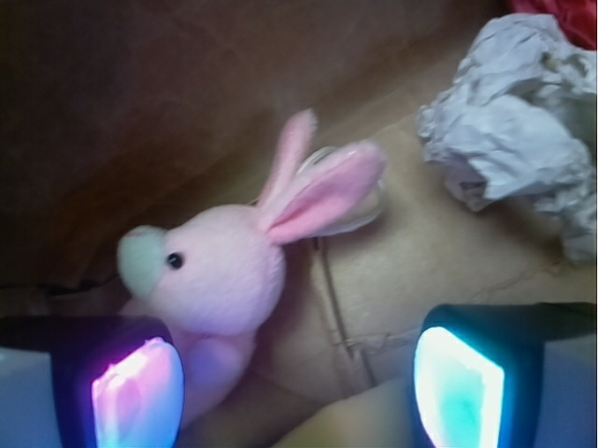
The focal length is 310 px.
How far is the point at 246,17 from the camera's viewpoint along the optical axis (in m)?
0.081

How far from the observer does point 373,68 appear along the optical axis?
0.099m

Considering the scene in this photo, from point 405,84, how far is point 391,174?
0.102 ft

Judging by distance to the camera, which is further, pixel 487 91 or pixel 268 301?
pixel 268 301

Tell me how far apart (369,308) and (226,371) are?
0.044 metres

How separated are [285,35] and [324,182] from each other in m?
0.053

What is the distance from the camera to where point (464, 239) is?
0.086 metres

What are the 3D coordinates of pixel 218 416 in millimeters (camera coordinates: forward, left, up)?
(97, 21, -61)

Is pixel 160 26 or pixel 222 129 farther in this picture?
pixel 222 129

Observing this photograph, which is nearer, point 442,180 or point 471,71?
point 471,71

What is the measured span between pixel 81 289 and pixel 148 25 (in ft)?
0.297

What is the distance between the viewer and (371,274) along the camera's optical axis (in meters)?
0.092

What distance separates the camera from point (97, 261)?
0.108m

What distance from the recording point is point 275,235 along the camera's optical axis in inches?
2.91

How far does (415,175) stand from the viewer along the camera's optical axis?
3.66 inches

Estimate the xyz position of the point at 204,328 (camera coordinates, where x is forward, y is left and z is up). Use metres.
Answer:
(0.071, 0.019, -0.023)

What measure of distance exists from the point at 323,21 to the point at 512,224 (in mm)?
80

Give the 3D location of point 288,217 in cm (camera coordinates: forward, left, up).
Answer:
(7.3, -0.1, 0.3)

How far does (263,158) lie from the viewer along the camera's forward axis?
0.108m

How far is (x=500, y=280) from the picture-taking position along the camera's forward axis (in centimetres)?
8.1

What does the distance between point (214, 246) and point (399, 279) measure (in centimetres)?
5.4
